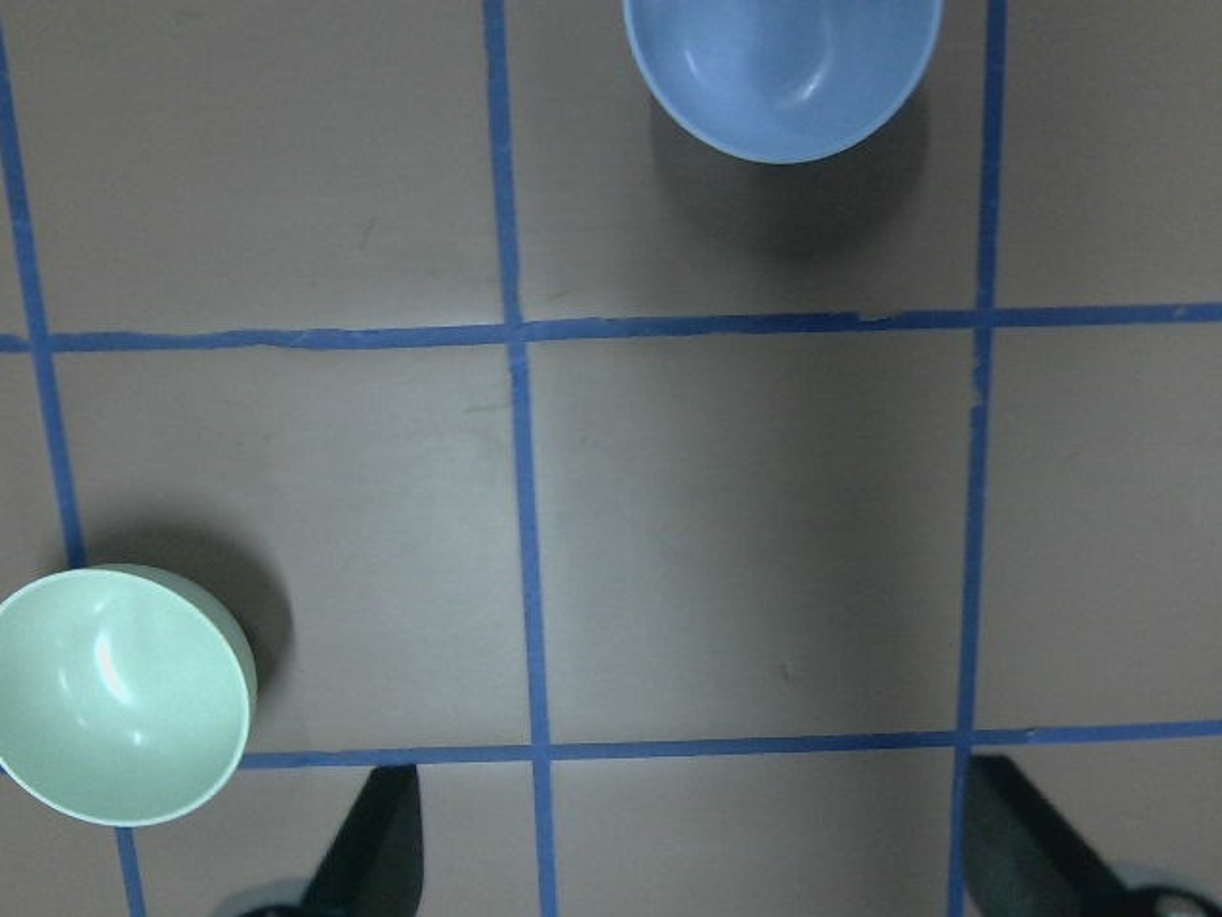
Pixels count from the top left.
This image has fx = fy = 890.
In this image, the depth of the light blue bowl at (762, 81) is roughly 16.6 inches.
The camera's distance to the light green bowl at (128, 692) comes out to 18.7 inches.
